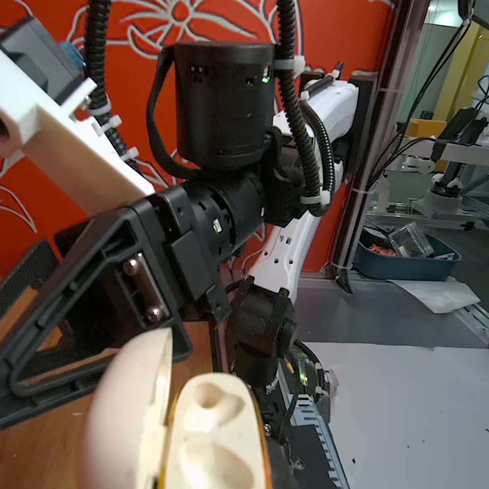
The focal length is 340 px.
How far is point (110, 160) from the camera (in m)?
0.164
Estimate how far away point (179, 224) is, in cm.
16.0
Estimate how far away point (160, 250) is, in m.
0.160
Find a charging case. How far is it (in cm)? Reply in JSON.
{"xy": [195, 451], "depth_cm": 6.7}
